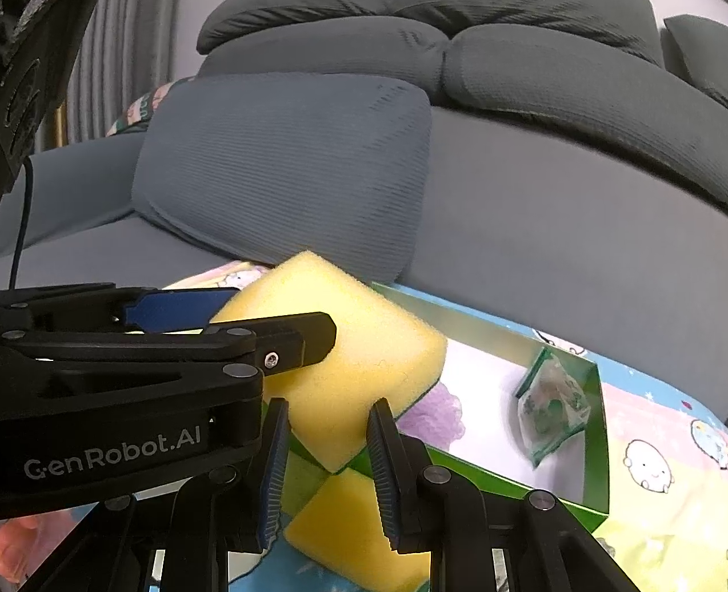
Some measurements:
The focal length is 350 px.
Q1. Of point (586, 343) and point (178, 59), which is a longer way from the camera?
Options: point (178, 59) | point (586, 343)
A1. point (178, 59)

Q2. Point (586, 343) to point (392, 364), how far?
Options: 0.790 m | 0.483 m
A2. 0.483 m

Q3. Let me know the depth of point (284, 548).
Options: 0.169 m | 0.108 m
A3. 0.169 m

Q4. Order point (248, 242) and point (392, 364) by distance to the camera: which is closest?
Options: point (248, 242) | point (392, 364)
A4. point (392, 364)

Q5. distance camera point (370, 516)
Options: 0.170 m | 0.100 m
A5. 0.170 m

